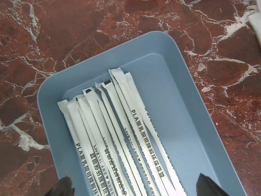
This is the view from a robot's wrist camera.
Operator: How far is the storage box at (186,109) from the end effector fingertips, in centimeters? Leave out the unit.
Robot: 13.9
